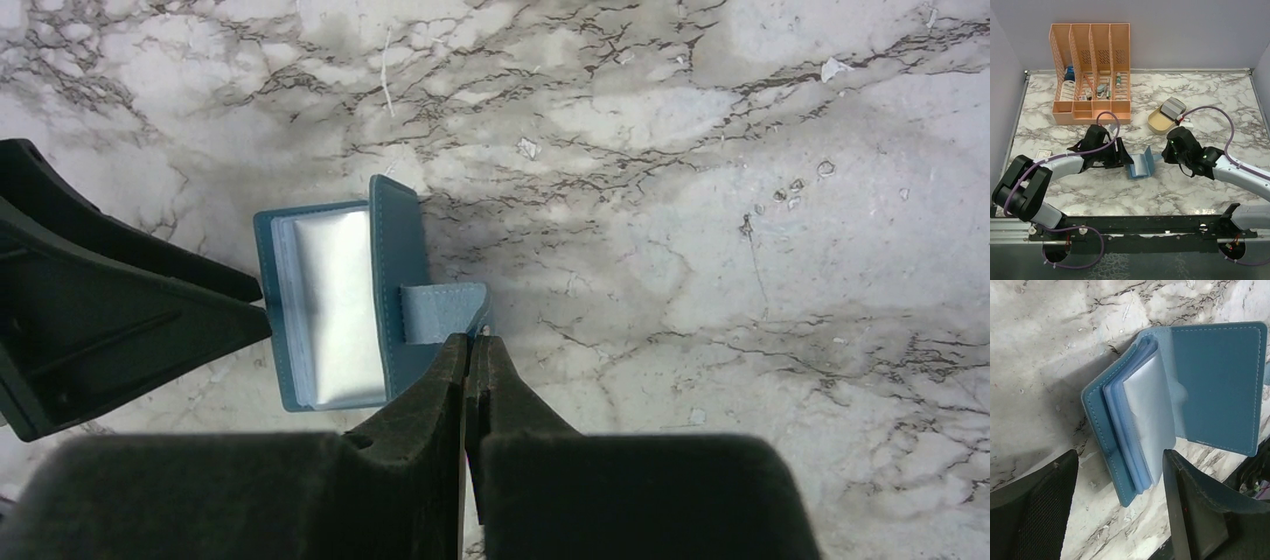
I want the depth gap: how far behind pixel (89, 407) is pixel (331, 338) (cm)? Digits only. 5.9
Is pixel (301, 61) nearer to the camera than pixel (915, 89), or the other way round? pixel (915, 89)
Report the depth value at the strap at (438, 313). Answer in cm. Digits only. 19.5
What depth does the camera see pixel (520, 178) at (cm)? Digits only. 23.5
